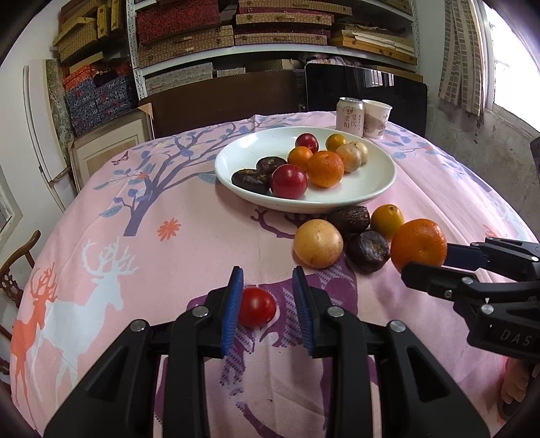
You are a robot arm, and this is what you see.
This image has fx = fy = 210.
The pale yellow fruit at pixel (x=318, y=243) is how far from the paper cup at pixel (x=377, y=119)? Measure in inches. A rough figure will do. Reply in plain English.
Answer: approx 15 in
The small red tomato at pixel (x=257, y=307) is how far from the small yellow-orange fruit at pixel (x=386, y=220)? Measure in inches. A rough figure will do. Reply in plain English.
Answer: approx 5 in
The orange at pixel (x=419, y=245) is how far from the drink can at pixel (x=350, y=116)? Measure in inches. A rough figure will do. Reply in plain English.
Answer: approx 15 in
Tell me which of the small yellow-orange fruit at pixel (x=386, y=220) and the paper cup sits nearer to the lens. Reply in plain English.
Answer: The small yellow-orange fruit is the nearer one.
Along the viewing direction, how far away is the orange? Measure in inches. A rough figure will do. Reply in plain English.
Answer: About 4 in.
